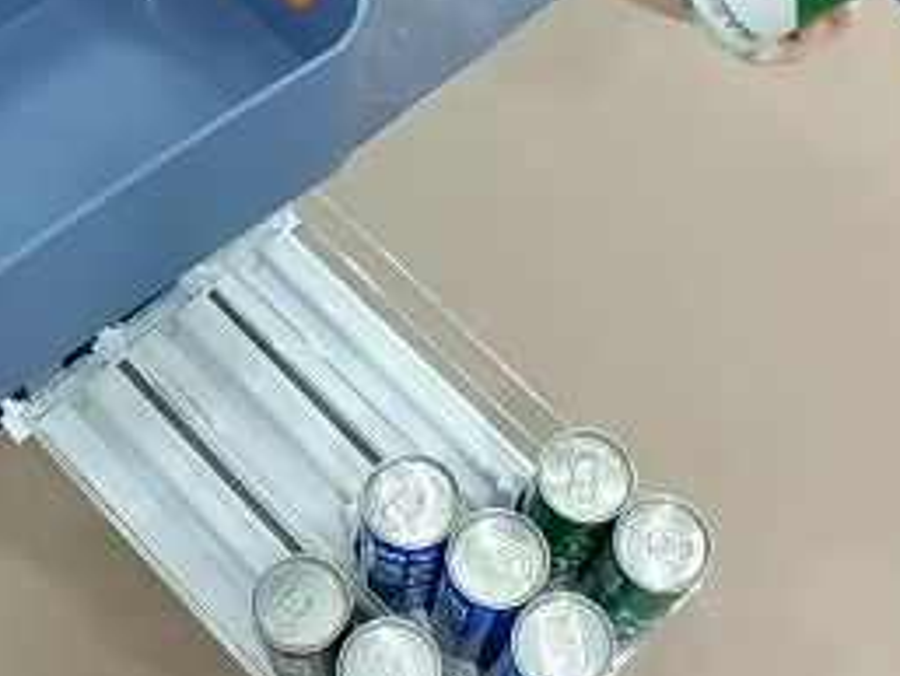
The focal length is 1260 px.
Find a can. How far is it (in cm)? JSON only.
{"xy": [411, 502], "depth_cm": 63.0}
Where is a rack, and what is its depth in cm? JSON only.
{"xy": [225, 425], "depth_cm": 79.5}
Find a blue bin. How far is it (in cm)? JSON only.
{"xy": [75, 82], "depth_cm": 64.8}
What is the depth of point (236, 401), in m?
0.802
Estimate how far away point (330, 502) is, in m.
0.774
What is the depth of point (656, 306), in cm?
83.5
